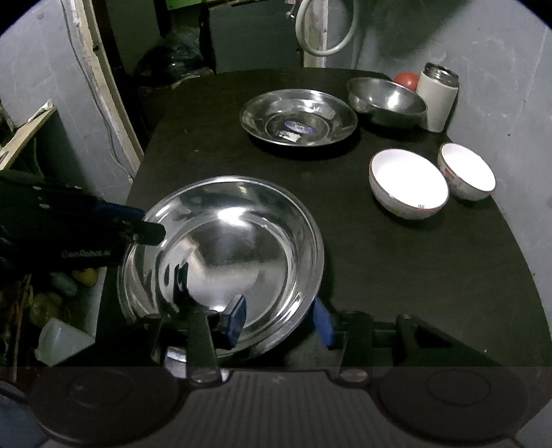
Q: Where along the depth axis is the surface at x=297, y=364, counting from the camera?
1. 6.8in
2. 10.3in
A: 1
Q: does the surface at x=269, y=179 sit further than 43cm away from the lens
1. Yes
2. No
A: 2
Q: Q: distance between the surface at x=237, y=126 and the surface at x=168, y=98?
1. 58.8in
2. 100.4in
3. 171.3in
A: 1
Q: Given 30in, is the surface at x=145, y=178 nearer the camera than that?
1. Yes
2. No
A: 1
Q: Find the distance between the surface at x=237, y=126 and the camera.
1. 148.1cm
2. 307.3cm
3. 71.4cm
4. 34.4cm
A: 4
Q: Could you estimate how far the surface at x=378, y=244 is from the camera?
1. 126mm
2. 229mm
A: 2
